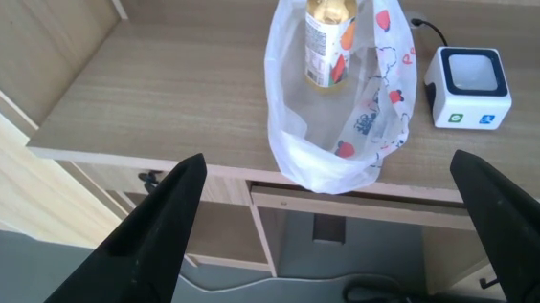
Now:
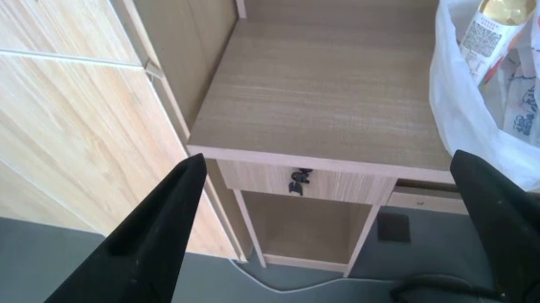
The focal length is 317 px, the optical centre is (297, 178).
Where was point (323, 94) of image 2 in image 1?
[177, 94]
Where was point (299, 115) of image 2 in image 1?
[146, 116]
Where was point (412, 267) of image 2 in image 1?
[343, 266]
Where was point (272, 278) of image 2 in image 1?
[202, 277]
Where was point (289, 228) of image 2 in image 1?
[215, 228]
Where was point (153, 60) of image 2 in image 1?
out of view
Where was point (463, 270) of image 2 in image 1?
[395, 270]
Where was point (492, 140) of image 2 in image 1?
[283, 140]
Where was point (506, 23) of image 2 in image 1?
[325, 22]
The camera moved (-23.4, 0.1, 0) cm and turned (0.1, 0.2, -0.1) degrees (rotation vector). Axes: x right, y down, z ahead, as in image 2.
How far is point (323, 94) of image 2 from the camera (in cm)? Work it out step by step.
Same point in image 1: (177, 94)
Lens distortion: small
Corrected for the turn = (177, 94) rotated by (-0.1, -0.2, 0.1) degrees = (176, 94)
Disparity in x = 176 - 323 = -147 px
Pixels from centre = 176 - 297 = -121 px
Depth = (focal length * move right - pixels from centre * move ahead) / disparity = (317 * (-23.4) - (-121) * 0) / (-147) = (-7417.8 - 0) / (-147) = -7417.8 / (-147) = 50.5 cm
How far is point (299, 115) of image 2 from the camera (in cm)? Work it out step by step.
Same point in image 1: (146, 116)
Lens distortion: small
Corrected for the turn = (146, 116) rotated by (-0.1, -0.2, 0.1) degrees = (145, 116)
Disparity in x = 145 - 299 = -154 px
Pixels from centre = 145 - 297 = -152 px
Depth = (focal length * move right - pixels from centre * move ahead) / disparity = (317 * (-23.4) - (-152) * 0) / (-154) = (-7417.8 - 0) / (-154) = -7417.8 / (-154) = 48.2 cm
